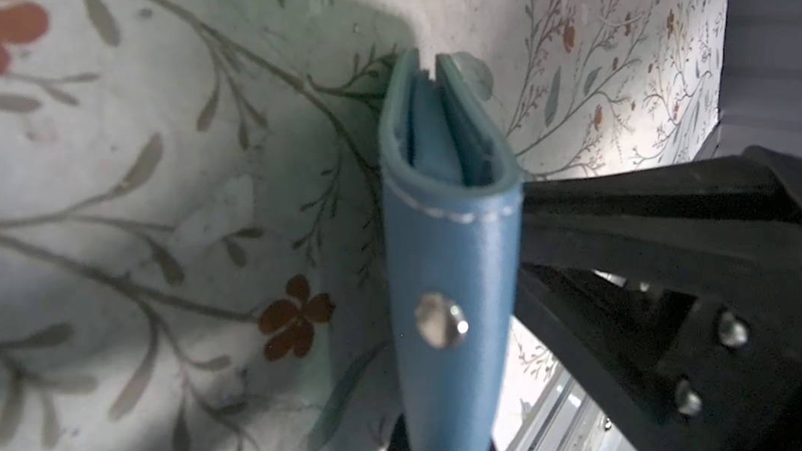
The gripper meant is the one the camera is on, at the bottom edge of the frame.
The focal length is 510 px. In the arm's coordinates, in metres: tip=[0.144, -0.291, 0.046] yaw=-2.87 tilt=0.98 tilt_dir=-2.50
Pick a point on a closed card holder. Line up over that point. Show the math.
Closed card holder: pixel (453, 266)
Spot straight below the gripper: (306, 380)
Gap right in the image: about -0.023 m, ignoring height (the point only appears right of the landing spot because of the viewpoint)
Gap up in the image: about 0.045 m
Image right, in the arm's axes = (cos(yaw), sin(yaw)) = (cos(-2.87), sin(-2.87)) = (-0.963, -0.268)
Image up, in the arm's axes = (-sin(yaw), cos(yaw)) = (0.268, -0.963)
Move = gap right * image right + gap up * image up = -0.023 * (-0.963, -0.268) + 0.045 * (0.268, -0.963) = (0.034, -0.037) m
Goal = tip + move = (0.144, -0.291) + (0.034, -0.037) = (0.178, -0.328) m
Distance to move = sqrt(0.034^2 + (-0.037)^2) = 0.050 m
Lined up before moving (within 0.02 m)? 0.050 >= 0.02, so no
